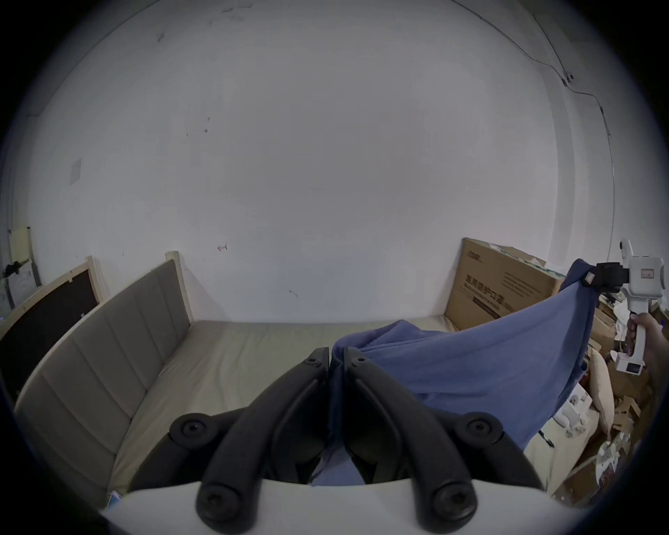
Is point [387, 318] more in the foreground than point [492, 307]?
No.

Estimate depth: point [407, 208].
87.4 cm.

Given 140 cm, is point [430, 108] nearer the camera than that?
Yes.

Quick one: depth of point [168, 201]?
68.5 cm.

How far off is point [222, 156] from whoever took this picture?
67.3 cm.

